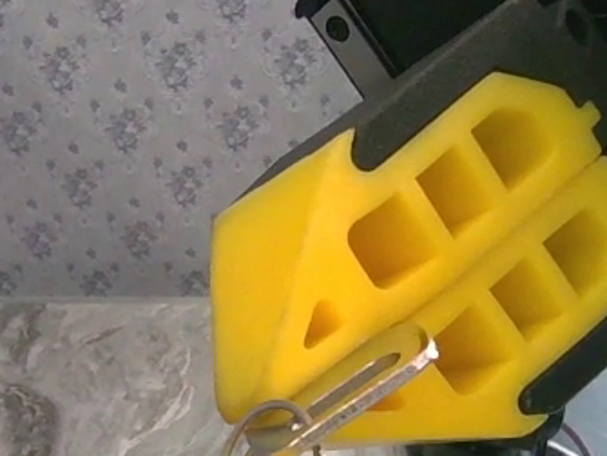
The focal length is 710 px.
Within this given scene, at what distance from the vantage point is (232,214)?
113mm

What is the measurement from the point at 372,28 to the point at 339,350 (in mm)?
81

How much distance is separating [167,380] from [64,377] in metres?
0.10

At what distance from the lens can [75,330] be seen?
69.9 centimetres

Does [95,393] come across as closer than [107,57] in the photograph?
Yes

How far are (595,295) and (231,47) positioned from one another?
62.9 centimetres

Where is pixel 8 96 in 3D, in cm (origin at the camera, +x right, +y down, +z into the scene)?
(-30.0, -13.4, 71.1)

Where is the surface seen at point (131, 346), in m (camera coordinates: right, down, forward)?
(-0.170, 0.116, 0.681)

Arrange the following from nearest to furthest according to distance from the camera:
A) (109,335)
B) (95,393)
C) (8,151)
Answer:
(95,393)
(109,335)
(8,151)

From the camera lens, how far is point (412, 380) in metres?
0.10

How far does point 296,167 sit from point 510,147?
0.03 metres

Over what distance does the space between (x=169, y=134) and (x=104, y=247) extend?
0.16 m

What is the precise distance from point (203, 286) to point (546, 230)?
0.75 m

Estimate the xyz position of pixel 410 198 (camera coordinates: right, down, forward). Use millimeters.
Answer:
(14, -4, 99)

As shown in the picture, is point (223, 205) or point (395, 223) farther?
point (223, 205)

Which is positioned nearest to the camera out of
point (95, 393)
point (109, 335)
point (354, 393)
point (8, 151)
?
point (354, 393)

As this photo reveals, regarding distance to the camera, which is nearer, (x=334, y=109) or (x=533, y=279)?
(x=533, y=279)

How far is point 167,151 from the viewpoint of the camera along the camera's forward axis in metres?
0.75

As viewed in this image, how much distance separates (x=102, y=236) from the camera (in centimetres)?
79.4

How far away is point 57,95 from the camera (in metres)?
0.71

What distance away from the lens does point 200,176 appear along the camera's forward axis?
774 millimetres

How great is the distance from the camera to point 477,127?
10.8 cm

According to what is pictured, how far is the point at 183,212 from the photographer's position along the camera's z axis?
2.574 feet
